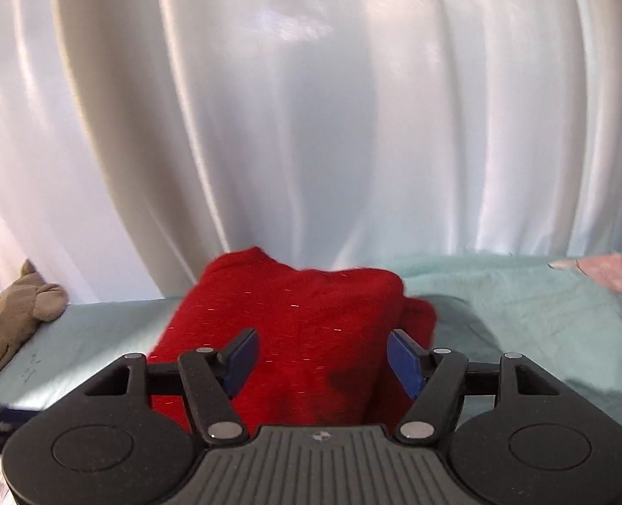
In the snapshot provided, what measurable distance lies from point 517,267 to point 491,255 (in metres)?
0.05

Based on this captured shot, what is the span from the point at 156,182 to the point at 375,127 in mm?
299

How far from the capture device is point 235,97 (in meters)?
0.34

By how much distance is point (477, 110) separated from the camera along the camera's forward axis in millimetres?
321

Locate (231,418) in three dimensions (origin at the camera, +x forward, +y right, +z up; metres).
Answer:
(0.061, -0.017, -0.035)

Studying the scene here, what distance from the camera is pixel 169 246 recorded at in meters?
0.47

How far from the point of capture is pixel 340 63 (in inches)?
12.42

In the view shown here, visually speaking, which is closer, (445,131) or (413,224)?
(445,131)

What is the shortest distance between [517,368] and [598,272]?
0.34m

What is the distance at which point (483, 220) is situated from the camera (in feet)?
1.31

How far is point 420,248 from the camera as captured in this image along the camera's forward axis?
441mm

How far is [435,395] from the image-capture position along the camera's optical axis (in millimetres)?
67

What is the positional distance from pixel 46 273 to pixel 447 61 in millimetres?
859

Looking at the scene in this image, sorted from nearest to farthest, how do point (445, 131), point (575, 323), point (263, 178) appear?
point (575, 323) → point (445, 131) → point (263, 178)

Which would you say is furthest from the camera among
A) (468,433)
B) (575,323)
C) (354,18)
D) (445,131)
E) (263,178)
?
(263,178)

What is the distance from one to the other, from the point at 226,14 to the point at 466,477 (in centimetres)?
41.2

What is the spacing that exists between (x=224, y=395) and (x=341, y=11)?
1.197 ft

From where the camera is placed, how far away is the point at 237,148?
37.8cm

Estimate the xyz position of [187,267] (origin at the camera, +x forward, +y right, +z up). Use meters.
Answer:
(0.501, -0.199, -0.024)

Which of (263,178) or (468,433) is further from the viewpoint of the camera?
(263,178)

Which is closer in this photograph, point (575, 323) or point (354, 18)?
point (575, 323)

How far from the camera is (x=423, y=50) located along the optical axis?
0.29m

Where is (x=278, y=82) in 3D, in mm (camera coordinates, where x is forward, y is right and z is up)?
(332, -38, 192)
